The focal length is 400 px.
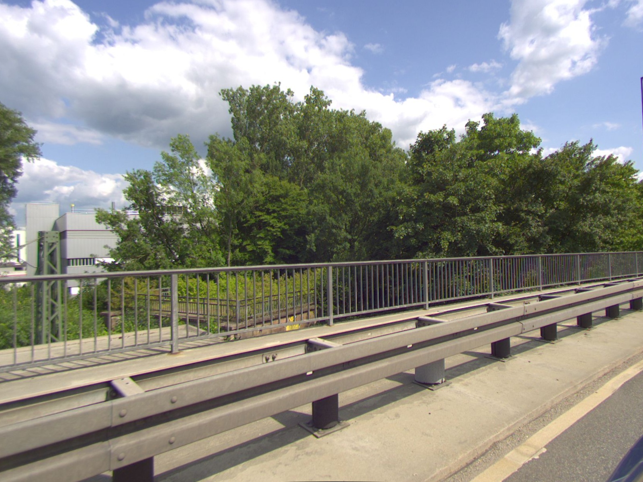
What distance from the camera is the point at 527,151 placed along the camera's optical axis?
24455mm

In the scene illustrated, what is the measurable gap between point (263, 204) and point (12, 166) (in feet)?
199

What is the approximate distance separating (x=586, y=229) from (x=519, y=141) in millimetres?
8451

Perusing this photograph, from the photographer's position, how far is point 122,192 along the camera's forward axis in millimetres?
31756

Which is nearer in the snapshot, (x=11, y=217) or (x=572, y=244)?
(x=572, y=244)

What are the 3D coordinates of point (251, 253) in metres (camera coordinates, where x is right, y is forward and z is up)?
(-6.32, 36.46, -1.12)

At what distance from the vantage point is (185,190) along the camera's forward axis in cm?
3087

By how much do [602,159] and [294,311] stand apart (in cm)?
1709

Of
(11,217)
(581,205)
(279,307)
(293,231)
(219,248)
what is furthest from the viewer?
(11,217)

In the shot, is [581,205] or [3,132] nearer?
[581,205]

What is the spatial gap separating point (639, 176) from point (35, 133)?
3751 inches

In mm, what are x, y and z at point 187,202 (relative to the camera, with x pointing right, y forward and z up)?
(-10674, 32217, 2963)

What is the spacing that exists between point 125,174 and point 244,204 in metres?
9.72

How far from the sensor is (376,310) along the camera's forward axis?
24.6 m

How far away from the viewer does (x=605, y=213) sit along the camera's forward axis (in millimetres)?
17400

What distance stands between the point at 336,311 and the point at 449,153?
1142cm

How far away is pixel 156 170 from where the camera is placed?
31.5 meters

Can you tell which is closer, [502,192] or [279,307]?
[502,192]

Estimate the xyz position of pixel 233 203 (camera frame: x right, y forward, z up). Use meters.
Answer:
(-8.35, 38.20, 3.44)

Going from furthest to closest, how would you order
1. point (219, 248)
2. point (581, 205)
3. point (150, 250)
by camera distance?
point (219, 248), point (150, 250), point (581, 205)

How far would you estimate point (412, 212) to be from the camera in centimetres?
1958

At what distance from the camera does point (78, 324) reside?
65.0 feet

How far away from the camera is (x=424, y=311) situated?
2095 cm
